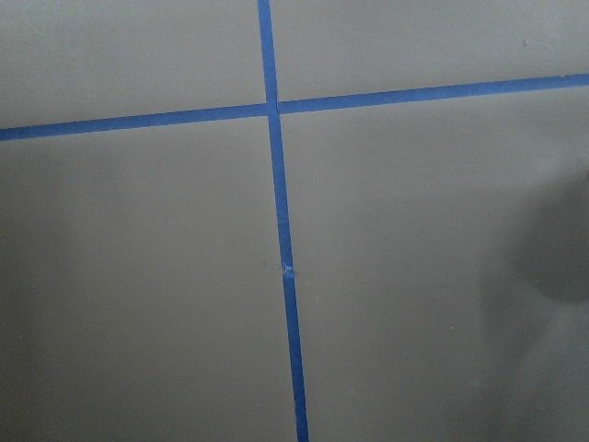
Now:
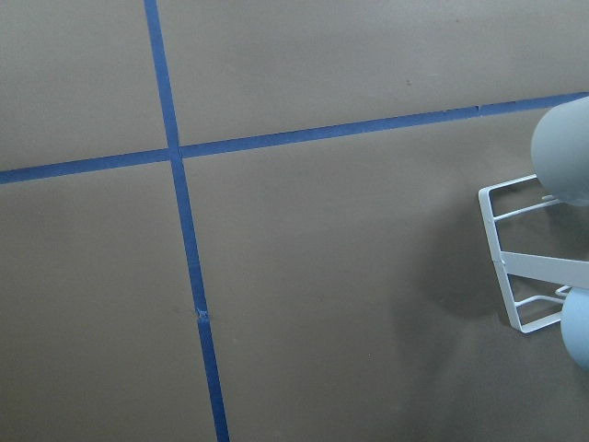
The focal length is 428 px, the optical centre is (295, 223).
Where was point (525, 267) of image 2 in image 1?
out of view
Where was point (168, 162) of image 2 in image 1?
[265, 117]
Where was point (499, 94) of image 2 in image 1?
out of view
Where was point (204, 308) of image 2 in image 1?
[290, 264]
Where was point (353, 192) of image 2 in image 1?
[452, 159]
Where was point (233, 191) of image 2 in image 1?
[327, 151]
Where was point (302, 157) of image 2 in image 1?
[400, 119]
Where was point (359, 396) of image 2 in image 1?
[437, 367]
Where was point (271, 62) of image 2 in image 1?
[377, 16]
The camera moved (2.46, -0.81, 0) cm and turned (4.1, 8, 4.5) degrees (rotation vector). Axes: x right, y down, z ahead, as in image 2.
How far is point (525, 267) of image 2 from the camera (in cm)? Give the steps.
Match in image 1: out of view, so can't triangulate
Depth by eye ≈ 34.4 cm
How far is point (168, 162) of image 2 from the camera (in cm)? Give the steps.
Match in image 1: (265, 117)
Lens distortion: small
Without the rotation = (265, 117) rotated by (-4.1, -8, -4.5) degrees = (198, 152)
Parallax in x = 198 − 168 = 30 px
Pixels from centre = 198 − 295 = -97 px
Depth = (focal length × move right − pixels from centre × move ahead) ÷ parallax = (428 × 2.46 − (-97) × 0) ÷ 30 = (1052.88 − 0) ÷ 30 = 1052.88 ÷ 30 = 35.1 cm
